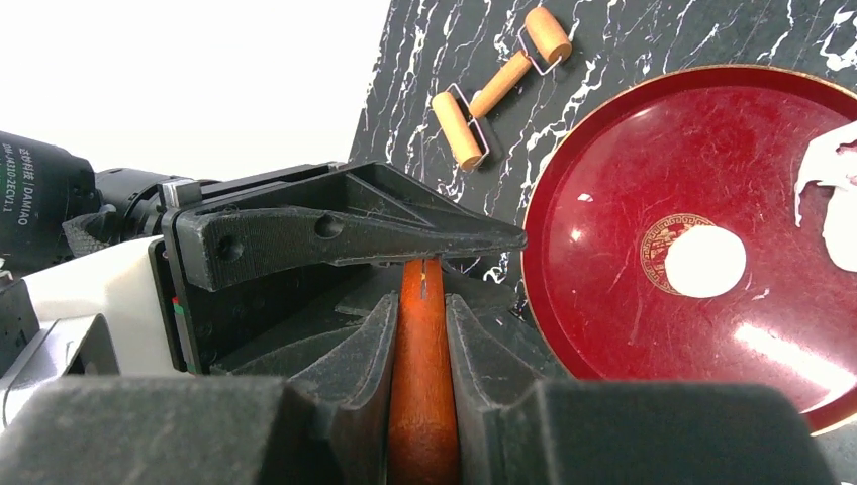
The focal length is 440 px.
For someone being photographed and looking back at this camera, is the round white dumpling wrapper on their left or right? Answer: left
Is the round white dumpling wrapper in the direction the gripper goes when it moves right in the camera image? Answer: yes
Pulling the round red lacquered plate near (676,161) toward the side edge of the photo it's farthest from: left or right? Answer: left
